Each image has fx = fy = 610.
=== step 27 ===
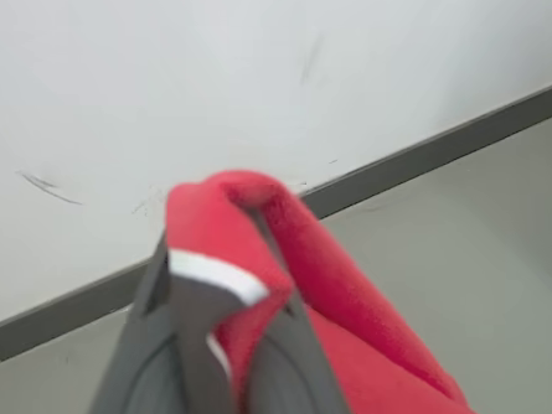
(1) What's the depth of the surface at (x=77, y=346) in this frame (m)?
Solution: 0.632 m
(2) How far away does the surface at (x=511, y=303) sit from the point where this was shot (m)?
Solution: 0.611 m
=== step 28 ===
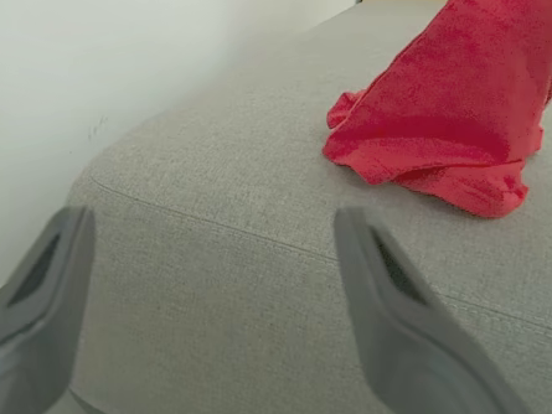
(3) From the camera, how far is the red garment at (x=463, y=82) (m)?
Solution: 0.450 m
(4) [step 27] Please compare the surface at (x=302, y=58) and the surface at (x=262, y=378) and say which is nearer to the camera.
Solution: the surface at (x=262, y=378)
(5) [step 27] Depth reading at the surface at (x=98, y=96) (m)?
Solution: 0.512 m
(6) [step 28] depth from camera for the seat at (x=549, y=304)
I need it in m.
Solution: 0.422 m
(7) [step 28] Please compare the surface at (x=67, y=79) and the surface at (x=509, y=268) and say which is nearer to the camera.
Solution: the surface at (x=509, y=268)
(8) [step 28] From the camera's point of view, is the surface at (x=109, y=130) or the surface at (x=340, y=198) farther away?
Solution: the surface at (x=109, y=130)
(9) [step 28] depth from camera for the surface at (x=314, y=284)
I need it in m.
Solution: 0.456 m
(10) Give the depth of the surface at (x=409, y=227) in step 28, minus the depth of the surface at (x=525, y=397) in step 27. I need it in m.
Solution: -0.071 m
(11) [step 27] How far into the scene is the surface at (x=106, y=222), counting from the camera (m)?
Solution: 0.593 m
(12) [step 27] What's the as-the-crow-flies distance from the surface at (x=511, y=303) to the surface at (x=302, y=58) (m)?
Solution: 0.316 m
